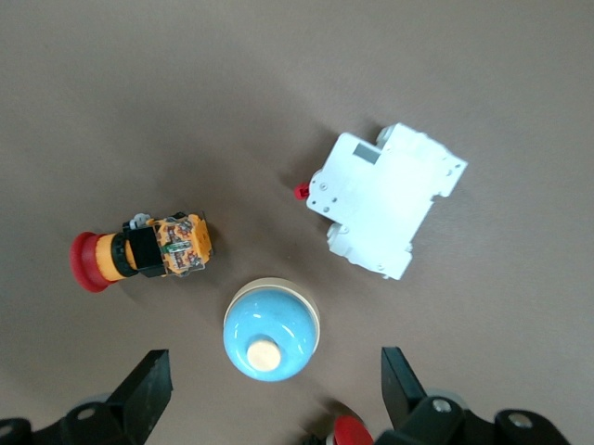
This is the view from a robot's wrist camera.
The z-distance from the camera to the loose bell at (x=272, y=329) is 21 centimeters.
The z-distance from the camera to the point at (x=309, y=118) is 22 centimeters.
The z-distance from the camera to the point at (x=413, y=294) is 24 centimeters.
